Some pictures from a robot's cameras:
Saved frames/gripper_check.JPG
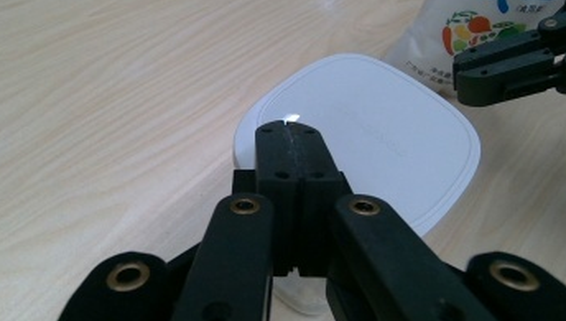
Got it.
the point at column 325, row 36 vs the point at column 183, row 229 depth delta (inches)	5.1
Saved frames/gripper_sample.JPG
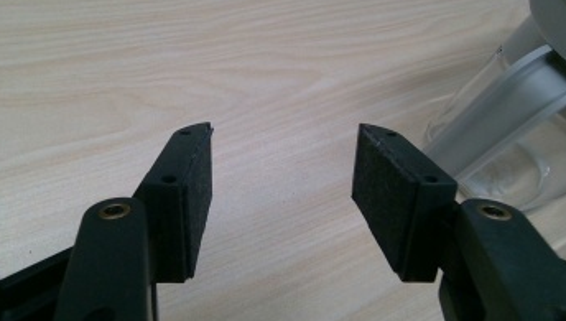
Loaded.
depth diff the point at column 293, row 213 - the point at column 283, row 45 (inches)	-2.7
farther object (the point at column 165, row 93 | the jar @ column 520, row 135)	point at column 165, row 93
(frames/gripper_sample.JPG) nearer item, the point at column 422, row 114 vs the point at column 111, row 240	point at column 111, row 240
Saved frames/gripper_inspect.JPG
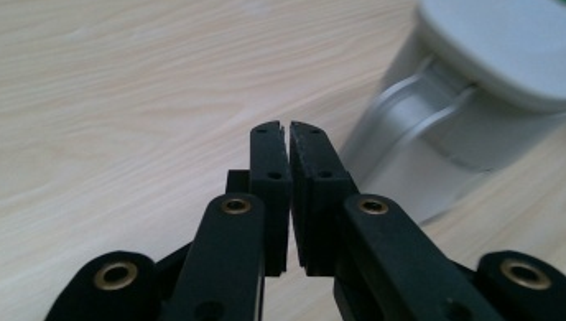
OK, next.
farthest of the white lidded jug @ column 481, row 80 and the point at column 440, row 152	point at column 440, row 152
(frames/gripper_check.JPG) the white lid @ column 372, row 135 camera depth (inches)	4.7
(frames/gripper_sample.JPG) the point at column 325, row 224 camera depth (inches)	7.0
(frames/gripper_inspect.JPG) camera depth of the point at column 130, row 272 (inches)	2.4
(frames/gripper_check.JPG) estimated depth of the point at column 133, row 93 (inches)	10.9
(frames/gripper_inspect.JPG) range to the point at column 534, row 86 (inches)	4.9
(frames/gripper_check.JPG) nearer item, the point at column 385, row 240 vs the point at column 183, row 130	point at column 385, row 240
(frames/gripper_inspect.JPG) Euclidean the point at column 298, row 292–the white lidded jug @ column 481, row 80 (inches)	5.0
